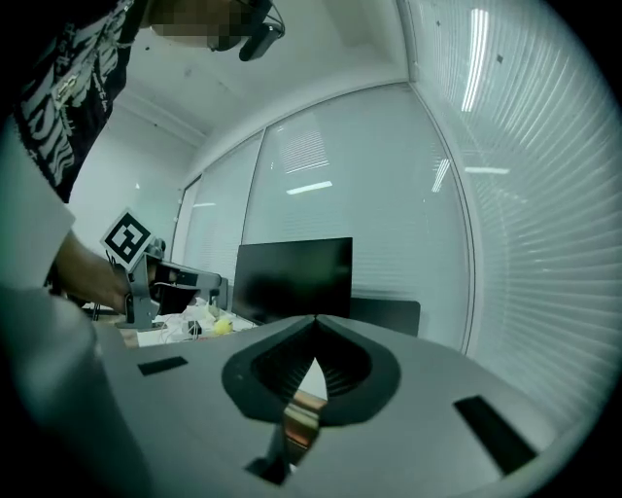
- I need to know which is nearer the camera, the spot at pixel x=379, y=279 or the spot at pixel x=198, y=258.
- the spot at pixel x=379, y=279
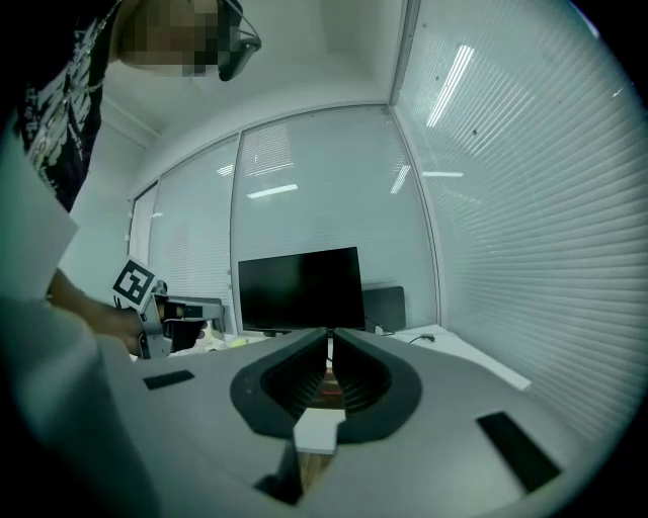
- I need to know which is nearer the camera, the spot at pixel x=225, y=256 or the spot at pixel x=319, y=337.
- the spot at pixel x=319, y=337
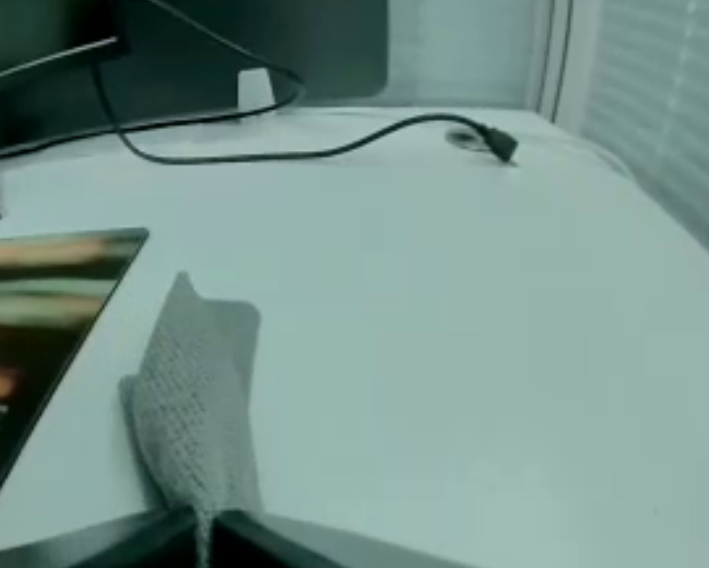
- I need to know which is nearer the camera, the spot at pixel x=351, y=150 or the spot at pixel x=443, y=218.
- the spot at pixel x=443, y=218
